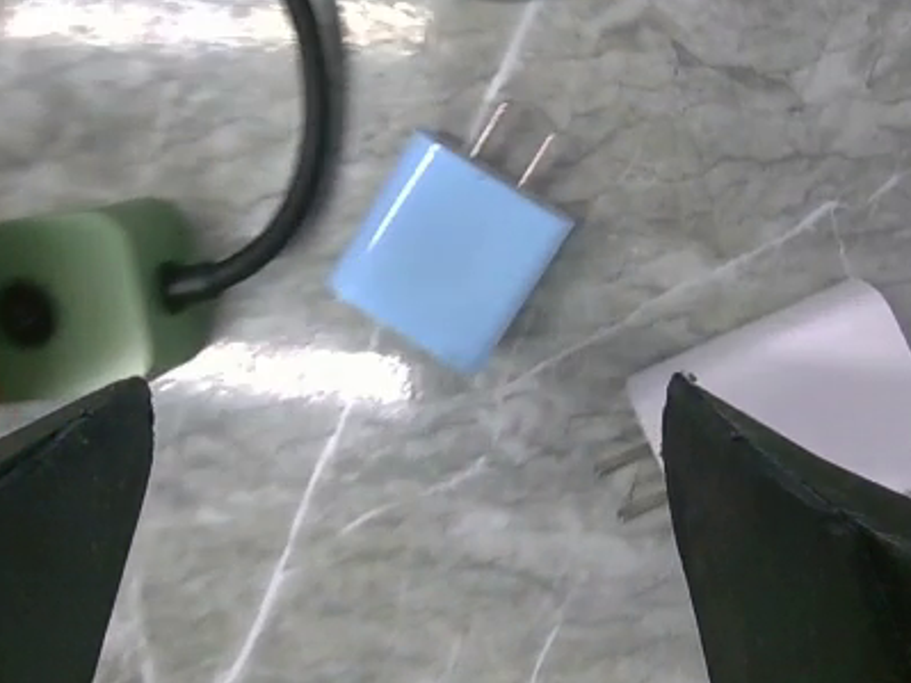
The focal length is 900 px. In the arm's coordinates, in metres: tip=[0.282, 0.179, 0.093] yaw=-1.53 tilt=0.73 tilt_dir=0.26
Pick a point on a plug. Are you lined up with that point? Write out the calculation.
Plug: at (453, 247)
Going straight down, the gripper lands at: (458, 335)
Offset right in the image: about -0.001 m
Offset up in the image: about 0.020 m
Image right, in the arm's axes = (cos(yaw), sin(yaw)) = (cos(-1.53), sin(-1.53)) = (0.041, -0.999)
Image up, in the arm's axes = (-sin(yaw), cos(yaw)) = (0.999, 0.041)
Move = offset right * image right + offset up * image up = -0.001 * (0.041, -0.999) + 0.020 * (0.999, 0.041) = (0.020, 0.002) m
Goal = tip + move = (0.282, 0.179) + (0.020, 0.002) = (0.302, 0.181) m
Length of the move = sqrt(0.020^2 + 0.002^2) = 0.02010 m
Lined up (within 0.02 m)? 0.02010 >= 0.02, so no
